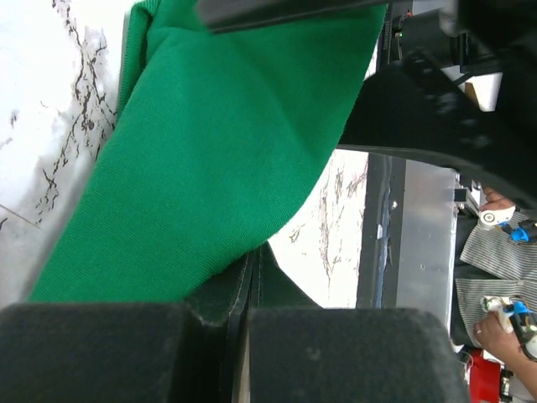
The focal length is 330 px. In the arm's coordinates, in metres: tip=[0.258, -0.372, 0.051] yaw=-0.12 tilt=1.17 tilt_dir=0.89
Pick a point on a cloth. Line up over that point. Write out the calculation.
Cloth: pixel (219, 149)
Spot straight below the gripper: (208, 242)
Offset right in the image ≈ -0.033 m (as if seen from straight overhead; perspective puts the point's pixel right of the landing spot)
Offset up in the image ≈ 0.038 m
Image right, in the arm's axes = (cos(yaw), sin(yaw)) = (cos(-0.12), sin(-0.12)) = (0.993, -0.120)
Image up, in the arm's axes = (-sin(yaw), cos(yaw)) = (0.120, 0.993)
Move = offset right · image right + offset up · image up = -0.033 · (0.993, -0.120) + 0.038 · (0.120, 0.993) = (-0.028, 0.042) m
Target = tip + move = (0.258, -0.372) + (-0.028, 0.042) = (0.230, -0.330) m
Distance to move = √((-0.028)² + 0.042²) = 0.050 m
Already lined up (within 0.02 m)? 0.050 ≥ 0.02, so no
